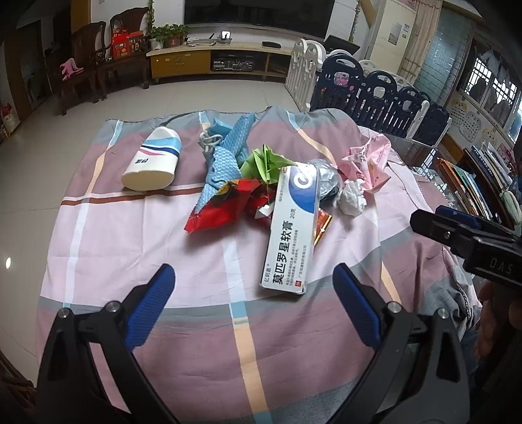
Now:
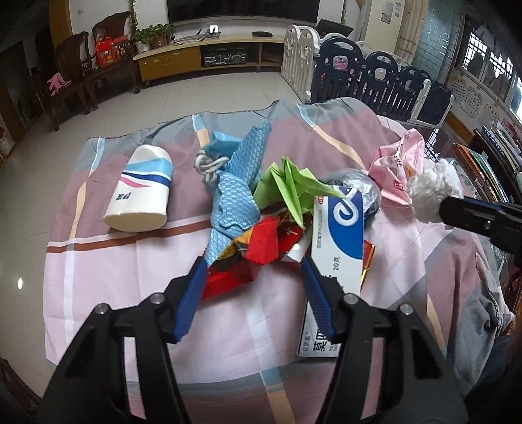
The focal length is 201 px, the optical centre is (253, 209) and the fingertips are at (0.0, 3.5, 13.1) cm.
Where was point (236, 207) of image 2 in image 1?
[224, 169]
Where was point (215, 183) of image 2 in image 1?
[211, 154]
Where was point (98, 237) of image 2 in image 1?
[112, 194]
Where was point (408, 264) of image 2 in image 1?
[365, 238]
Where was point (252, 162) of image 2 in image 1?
[239, 140]
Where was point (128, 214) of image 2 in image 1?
[145, 171]
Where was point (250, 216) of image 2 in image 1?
[233, 176]
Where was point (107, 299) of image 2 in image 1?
[113, 239]
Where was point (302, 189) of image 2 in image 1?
[274, 166]
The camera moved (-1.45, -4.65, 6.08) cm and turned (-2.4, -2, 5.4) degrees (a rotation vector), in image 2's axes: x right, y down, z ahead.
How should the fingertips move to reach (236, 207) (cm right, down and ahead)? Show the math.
Same point in image 1: (224, 169)
Lens distortion: small
With the camera's turn undone = (224, 169) rotated by (2.4, 2, -5.4) degrees = (227, 163)
Parallax in y = 163 - 207 = -44 px
Pixels from centre = 163 - 209 = -46 px
Depth = (focal length * move down - pixels from centre * move ahead) / parallax = (201 * (-4.65) - (-46) * 6.08) / (-44) = (-934.65 - (-279.68)) / (-44) = -654.97 / (-44) = 14.9 cm
Right of the camera = (x - centre x) * depth / focal length = (236 - 253) * 14.9 / 201 = -1.3 cm
Down from the camera = (y - centre y) * depth / focal length = (207 - 209) * 14.9 / 201 = -0.1 cm
Offset = (right, down, depth) - fingertips = (-1.3, -0.1, 14.9) - (0.0, 3.5, 13.1) = (-1.3, -3.6, 1.8) cm
Between the fingers? no
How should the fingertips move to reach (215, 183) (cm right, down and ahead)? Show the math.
Same point in image 1: (211, 154)
Lens distortion: small
With the camera's turn undone = (211, 154) rotated by (2.4, 2, -5.4) degrees = (212, 149)
Parallax in y = 149 - 183 = -34 px
Pixels from centre = 149 - 209 = -60 px
Depth = (focal length * move down - pixels from centre * move ahead) / parallax = (201 * (-4.65) - (-60) * 6.08) / (-34) = (-934.65 - (-364.8)) / (-34) = -569.85 / (-34) = 16.8 cm
Right of the camera = (x - centre x) * depth / focal length = (215 - 253) * 16.8 / 201 = -3.2 cm
Down from the camera = (y - centre y) * depth / focal length = (183 - 209) * 16.8 / 201 = -2.2 cm
Offset = (right, down, depth) - fingertips = (-3.2, -2.2, 16.8) - (0.0, 3.5, 13.1) = (-3.2, -5.7, 3.7) cm
Between the fingers? no
